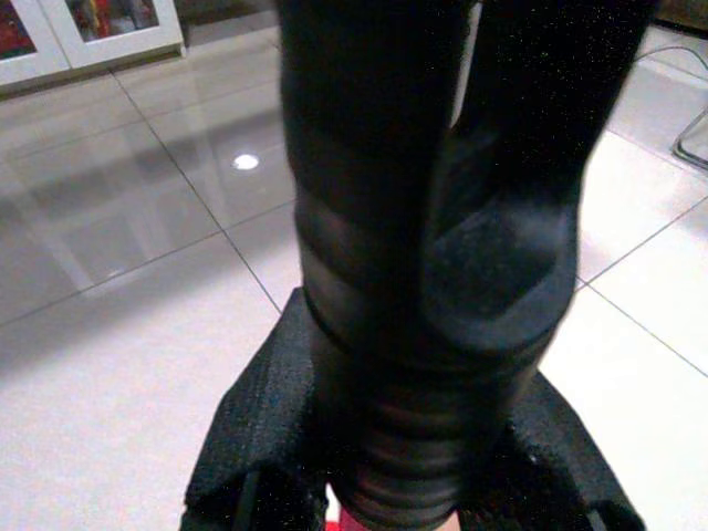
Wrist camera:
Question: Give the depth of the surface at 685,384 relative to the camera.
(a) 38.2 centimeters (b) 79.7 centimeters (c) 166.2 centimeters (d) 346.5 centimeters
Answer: b

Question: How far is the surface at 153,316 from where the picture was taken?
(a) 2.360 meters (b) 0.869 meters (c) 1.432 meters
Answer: b

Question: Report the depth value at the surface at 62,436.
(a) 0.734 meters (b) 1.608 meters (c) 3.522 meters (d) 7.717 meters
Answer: a

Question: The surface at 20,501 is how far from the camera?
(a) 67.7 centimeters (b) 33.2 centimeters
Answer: a

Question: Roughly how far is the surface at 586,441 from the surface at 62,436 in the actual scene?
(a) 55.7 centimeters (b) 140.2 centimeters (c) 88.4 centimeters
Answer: c

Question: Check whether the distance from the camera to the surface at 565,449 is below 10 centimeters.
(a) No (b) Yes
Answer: b

